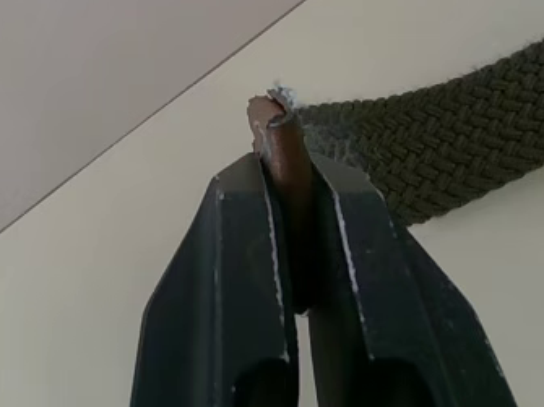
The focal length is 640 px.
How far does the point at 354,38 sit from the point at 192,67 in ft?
0.194

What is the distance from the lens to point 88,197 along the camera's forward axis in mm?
210

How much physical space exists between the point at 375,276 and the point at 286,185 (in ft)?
0.061

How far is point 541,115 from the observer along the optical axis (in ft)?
0.509

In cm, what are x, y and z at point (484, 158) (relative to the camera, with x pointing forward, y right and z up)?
(15.6, 5.1, 1.1)

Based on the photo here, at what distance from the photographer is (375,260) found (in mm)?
70

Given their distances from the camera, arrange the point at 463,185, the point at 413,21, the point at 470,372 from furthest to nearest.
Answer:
1. the point at 413,21
2. the point at 463,185
3. the point at 470,372

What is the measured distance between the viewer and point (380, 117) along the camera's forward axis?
173 mm

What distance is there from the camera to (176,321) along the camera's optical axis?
66 mm

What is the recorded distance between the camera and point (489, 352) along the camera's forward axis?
6.6 cm

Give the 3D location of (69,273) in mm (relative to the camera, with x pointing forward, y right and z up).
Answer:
(196, -63, -21)

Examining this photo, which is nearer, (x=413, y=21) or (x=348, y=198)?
(x=348, y=198)

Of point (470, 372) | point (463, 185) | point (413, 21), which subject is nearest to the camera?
point (470, 372)

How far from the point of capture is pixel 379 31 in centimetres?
20.0

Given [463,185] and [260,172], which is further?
[463,185]

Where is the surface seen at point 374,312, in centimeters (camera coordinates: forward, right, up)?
(6.5, 1.0, -1.1)

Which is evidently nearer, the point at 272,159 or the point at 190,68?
the point at 272,159

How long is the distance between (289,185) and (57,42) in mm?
214

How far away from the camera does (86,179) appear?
21.5cm

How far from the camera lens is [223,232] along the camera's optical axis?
0.240 feet

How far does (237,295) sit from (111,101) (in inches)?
7.09

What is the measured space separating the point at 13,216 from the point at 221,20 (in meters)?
0.103

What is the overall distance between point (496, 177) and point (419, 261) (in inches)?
3.58
